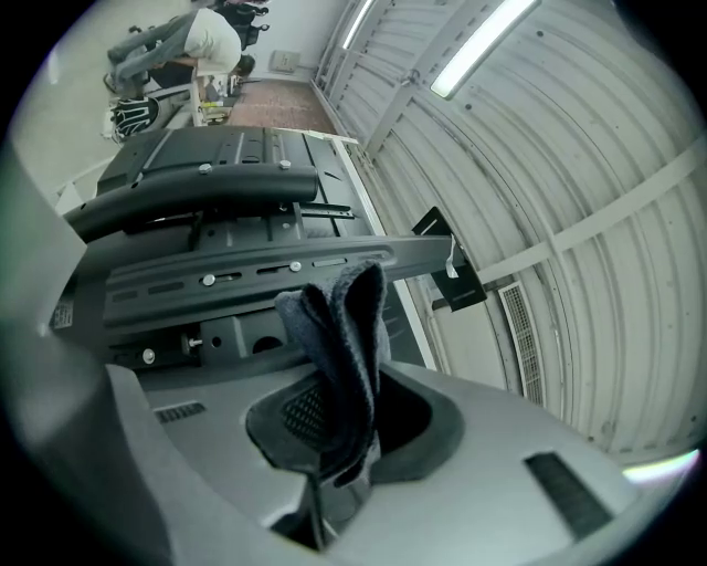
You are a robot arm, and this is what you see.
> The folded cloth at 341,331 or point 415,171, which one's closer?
The folded cloth at 341,331
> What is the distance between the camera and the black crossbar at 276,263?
16.5 cm
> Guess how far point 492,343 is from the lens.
94.8 cm
